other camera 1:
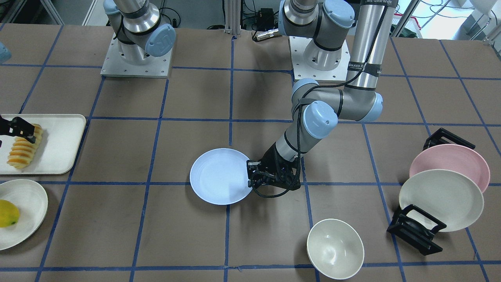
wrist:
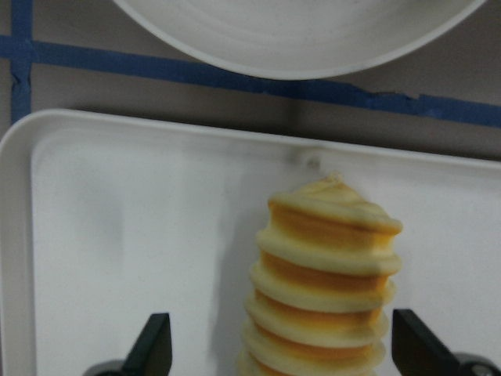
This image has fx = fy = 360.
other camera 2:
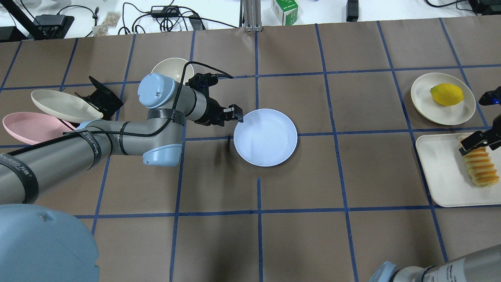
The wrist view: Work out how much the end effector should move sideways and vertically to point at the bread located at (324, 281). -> Right: 17 mm, then up: 23 mm.
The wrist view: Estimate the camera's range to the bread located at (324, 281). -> About 143 mm.
